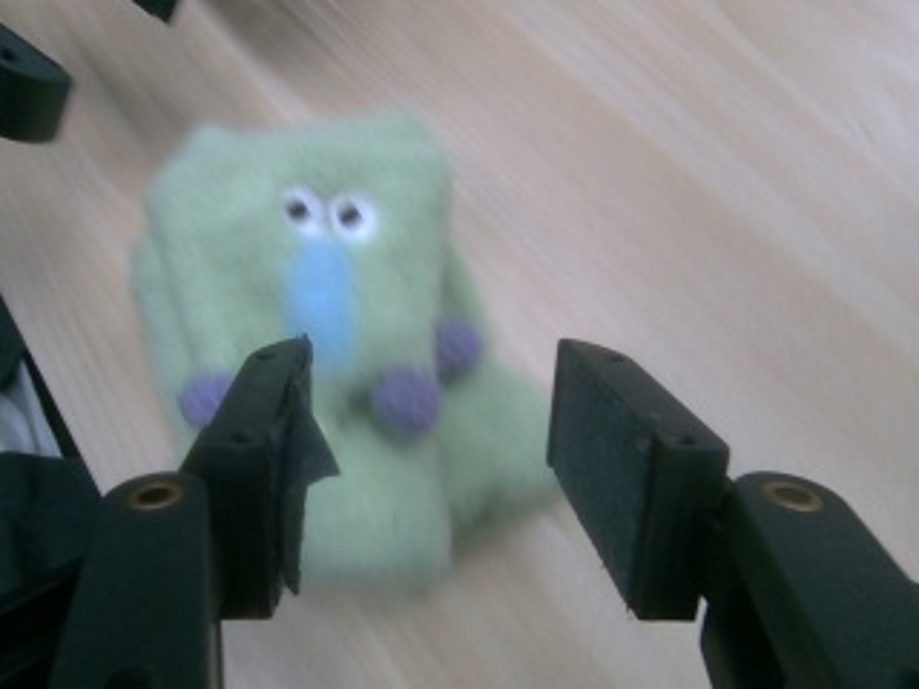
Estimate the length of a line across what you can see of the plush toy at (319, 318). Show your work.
Real span ≈ 10.5 cm
Edges: (245, 135), (427, 581)
Span in the image = √((427 − 245)² + (581 − 135)²) = 482 px
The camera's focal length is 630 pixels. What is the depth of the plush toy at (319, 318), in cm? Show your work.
Depth = focal length × real span ÷ span in the image = 630 × 10.5 ÷ 482 = 13.7 cm
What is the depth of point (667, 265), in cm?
17.2
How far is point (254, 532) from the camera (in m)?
0.07
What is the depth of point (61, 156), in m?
0.22
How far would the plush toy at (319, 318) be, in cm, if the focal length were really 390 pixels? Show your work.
Depth = focal length × real span ÷ span in the image = 390 × 10.5 ÷ 482 = 8.5 cm
